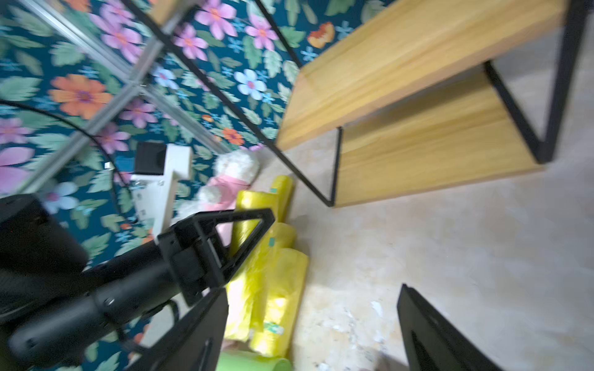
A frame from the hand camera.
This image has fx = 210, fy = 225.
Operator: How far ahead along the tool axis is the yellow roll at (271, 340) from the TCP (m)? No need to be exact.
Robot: About 0.10 meters.
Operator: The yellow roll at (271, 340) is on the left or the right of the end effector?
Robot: Confirmed: left.
